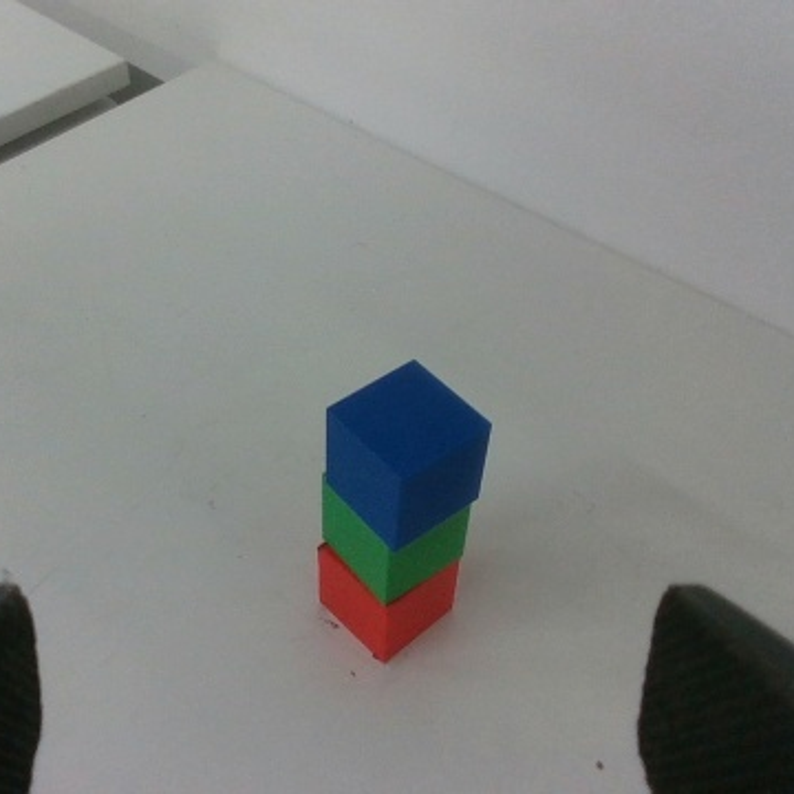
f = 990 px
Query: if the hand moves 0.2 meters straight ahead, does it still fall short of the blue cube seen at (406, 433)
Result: yes
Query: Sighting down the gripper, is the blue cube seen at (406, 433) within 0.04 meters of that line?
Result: no
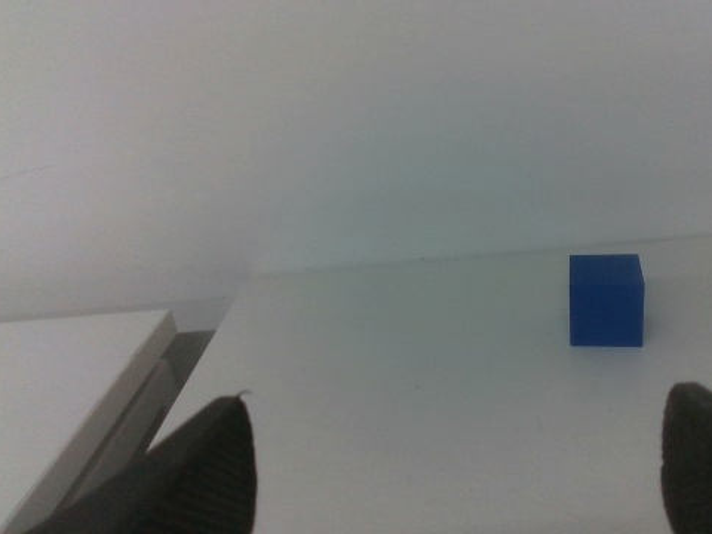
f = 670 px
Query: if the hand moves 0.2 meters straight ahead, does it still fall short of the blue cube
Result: yes
